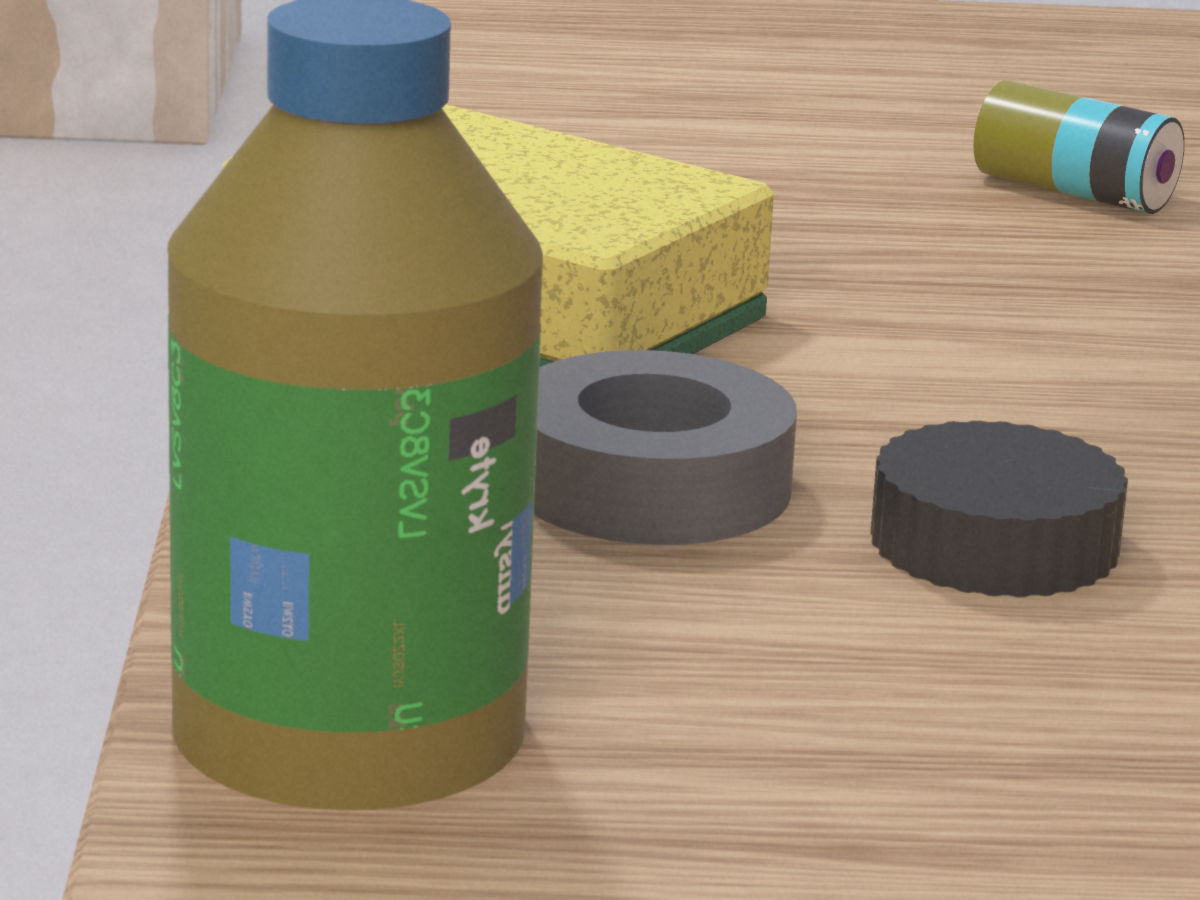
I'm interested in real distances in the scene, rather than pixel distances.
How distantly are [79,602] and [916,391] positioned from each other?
4.859 feet

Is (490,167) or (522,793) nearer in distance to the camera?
(522,793)

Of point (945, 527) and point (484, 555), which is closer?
point (484, 555)

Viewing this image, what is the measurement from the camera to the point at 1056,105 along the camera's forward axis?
2.880 feet

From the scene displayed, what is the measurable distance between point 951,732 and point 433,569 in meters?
0.11

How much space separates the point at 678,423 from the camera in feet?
2.32

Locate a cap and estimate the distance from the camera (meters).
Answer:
[998,508], 0.652 meters

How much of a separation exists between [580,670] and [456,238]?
11.1 cm

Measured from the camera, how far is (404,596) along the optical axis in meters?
0.55

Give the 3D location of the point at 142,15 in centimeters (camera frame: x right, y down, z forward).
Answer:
(-41.6, -39.5, 301.2)

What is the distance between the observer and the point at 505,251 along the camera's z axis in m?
0.55

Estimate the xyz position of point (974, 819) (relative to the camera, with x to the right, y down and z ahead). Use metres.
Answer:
(0.064, 0.064, 0.571)

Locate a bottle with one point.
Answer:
(352,432)

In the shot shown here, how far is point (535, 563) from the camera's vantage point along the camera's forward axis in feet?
2.16

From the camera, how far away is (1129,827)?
57.0cm

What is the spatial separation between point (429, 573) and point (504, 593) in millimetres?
19

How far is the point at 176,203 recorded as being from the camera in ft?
9.55

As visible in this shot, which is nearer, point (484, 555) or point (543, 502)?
point (484, 555)

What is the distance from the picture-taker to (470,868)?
1.799 ft
